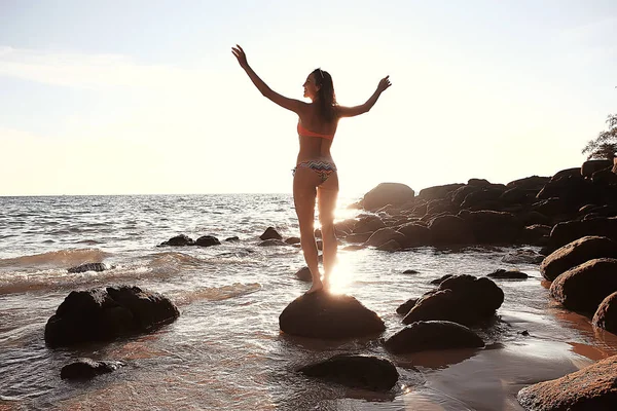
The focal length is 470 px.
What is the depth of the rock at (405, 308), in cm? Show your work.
Opposite edges: (398, 314), (415, 297)
True size ≈ 26.5 cm
Apparent size = √((415 - 398)² + (314 - 297)²) = 24 px
Distance from the camera = focal length · true size / apparent size = 470 · 26.5 / 24 = 519.0 cm
